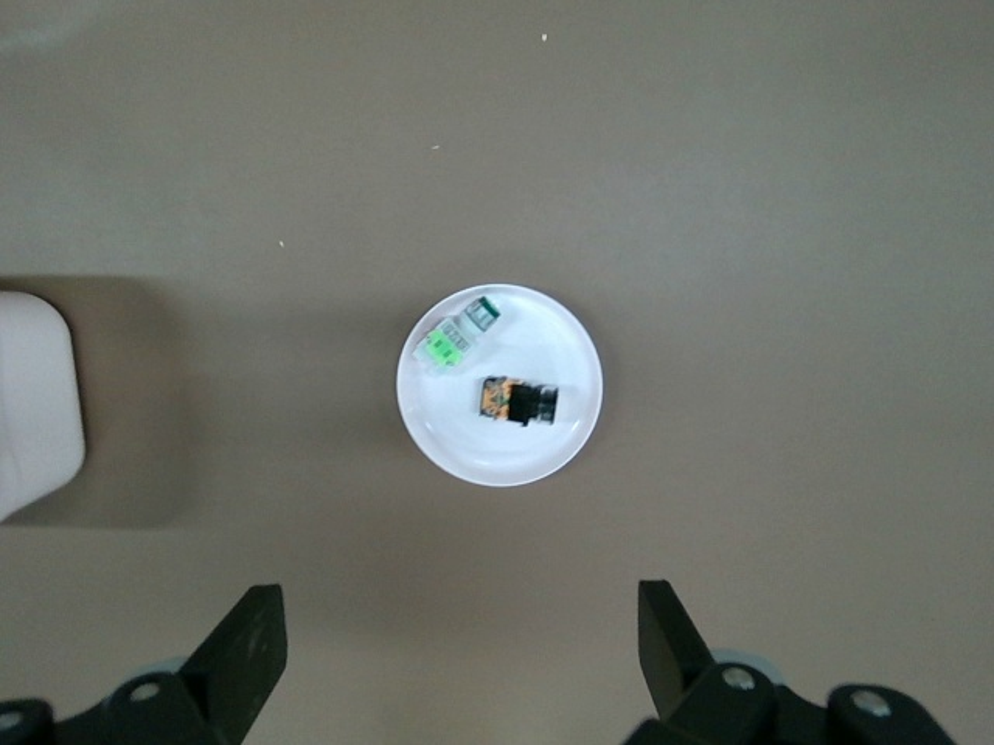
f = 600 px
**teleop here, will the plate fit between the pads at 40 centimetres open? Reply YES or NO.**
YES

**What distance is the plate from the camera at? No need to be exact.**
54 centimetres

